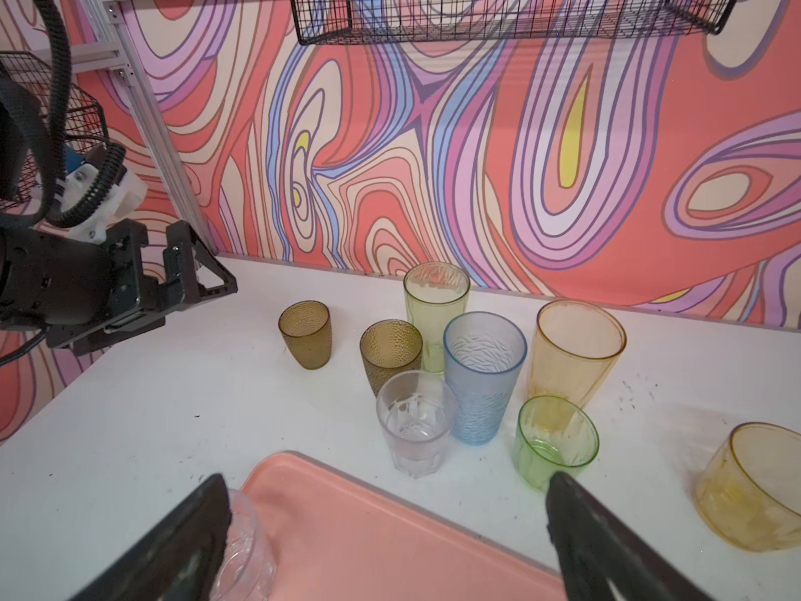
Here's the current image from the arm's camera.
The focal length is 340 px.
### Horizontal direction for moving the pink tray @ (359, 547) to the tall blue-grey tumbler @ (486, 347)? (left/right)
Right.

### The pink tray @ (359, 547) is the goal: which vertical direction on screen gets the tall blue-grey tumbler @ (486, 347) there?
Down.

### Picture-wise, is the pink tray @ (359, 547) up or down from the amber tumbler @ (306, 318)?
Down.

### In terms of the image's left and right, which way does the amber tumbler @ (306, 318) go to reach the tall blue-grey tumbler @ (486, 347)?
Right.

